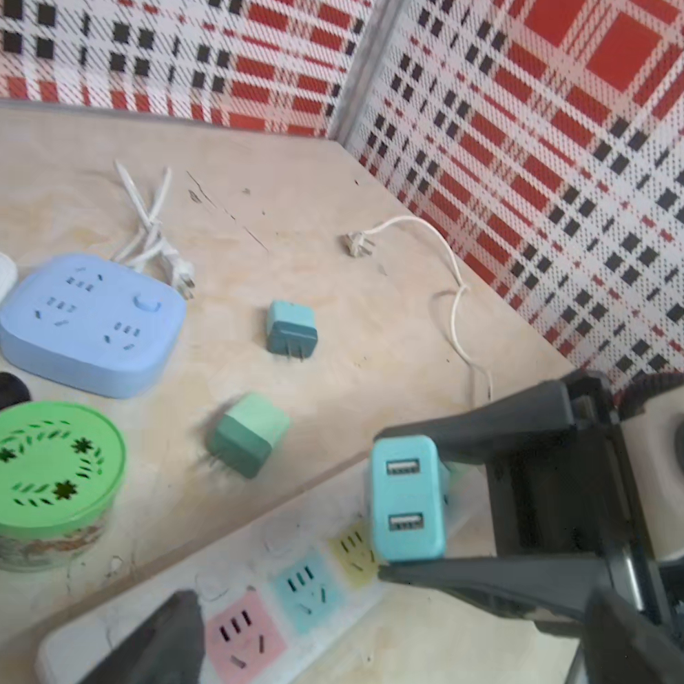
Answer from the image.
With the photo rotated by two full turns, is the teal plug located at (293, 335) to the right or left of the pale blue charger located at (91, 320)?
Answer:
right
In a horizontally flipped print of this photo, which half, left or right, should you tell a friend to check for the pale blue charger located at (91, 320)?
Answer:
right
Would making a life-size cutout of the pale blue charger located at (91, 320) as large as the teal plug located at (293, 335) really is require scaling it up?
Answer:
no
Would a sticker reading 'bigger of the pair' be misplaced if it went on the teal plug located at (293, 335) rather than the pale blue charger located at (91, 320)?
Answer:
yes
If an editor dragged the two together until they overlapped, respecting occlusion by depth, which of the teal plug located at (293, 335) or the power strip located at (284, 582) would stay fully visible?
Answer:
the power strip
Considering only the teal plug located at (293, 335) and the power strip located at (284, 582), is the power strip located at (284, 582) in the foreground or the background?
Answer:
the foreground
